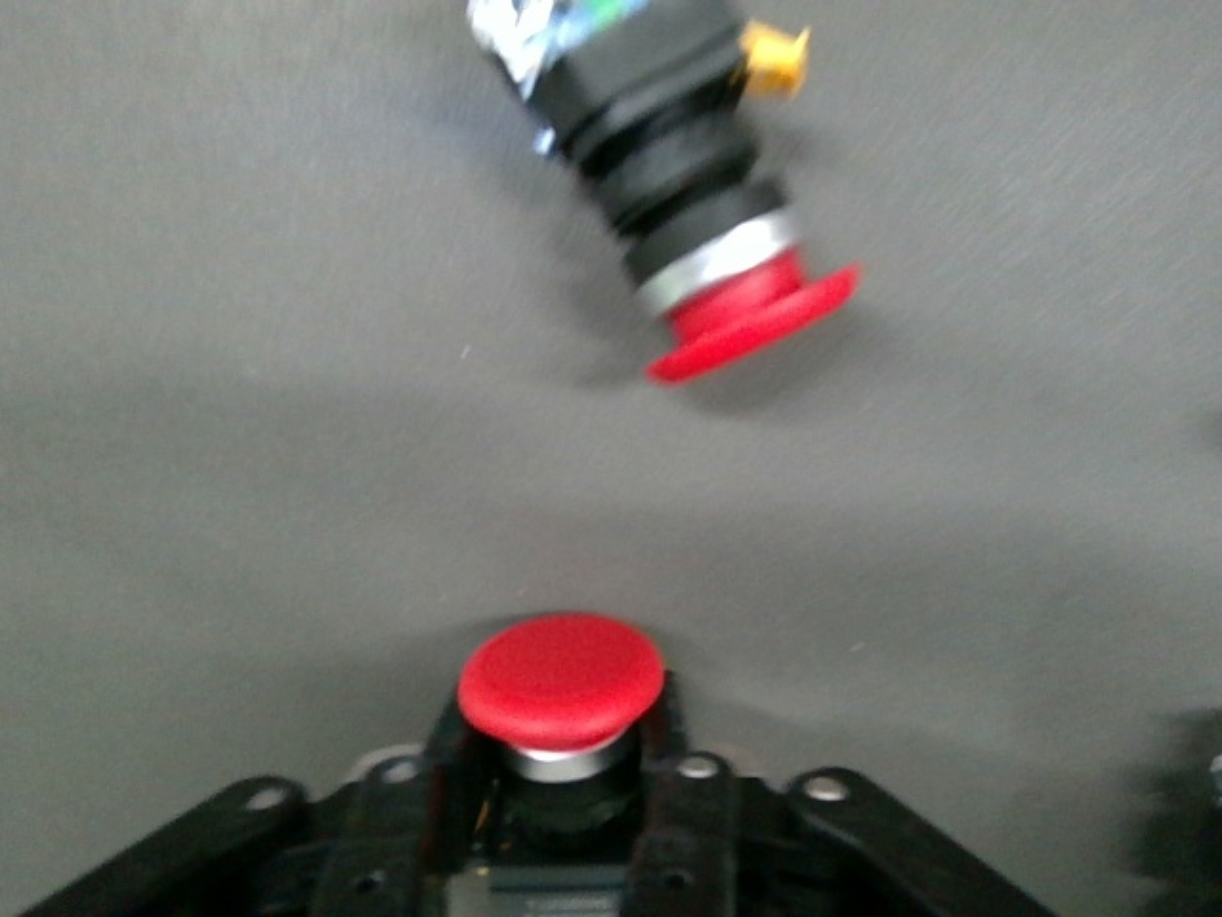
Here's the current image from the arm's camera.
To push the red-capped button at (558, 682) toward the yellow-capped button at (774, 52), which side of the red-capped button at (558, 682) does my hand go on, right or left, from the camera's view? Left.
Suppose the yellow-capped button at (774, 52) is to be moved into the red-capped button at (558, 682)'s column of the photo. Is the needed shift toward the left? Yes.
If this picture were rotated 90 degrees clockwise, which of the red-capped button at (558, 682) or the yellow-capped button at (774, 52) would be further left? The red-capped button.
